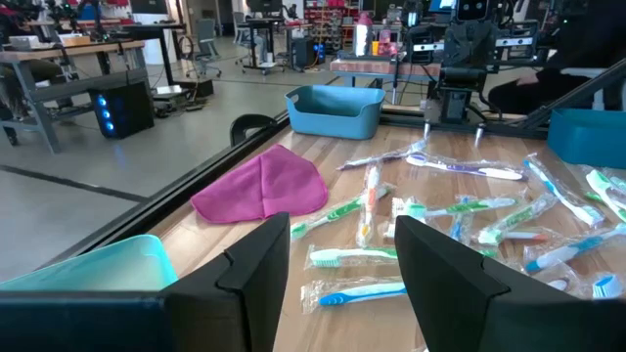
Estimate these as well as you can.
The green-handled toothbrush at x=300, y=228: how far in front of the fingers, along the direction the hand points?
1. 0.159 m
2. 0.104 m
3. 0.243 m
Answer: 3. 0.243 m
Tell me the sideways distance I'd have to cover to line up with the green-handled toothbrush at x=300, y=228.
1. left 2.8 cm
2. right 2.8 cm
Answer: 1. left 2.8 cm
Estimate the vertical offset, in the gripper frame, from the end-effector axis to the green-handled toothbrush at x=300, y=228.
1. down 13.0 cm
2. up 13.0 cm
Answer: 1. down 13.0 cm
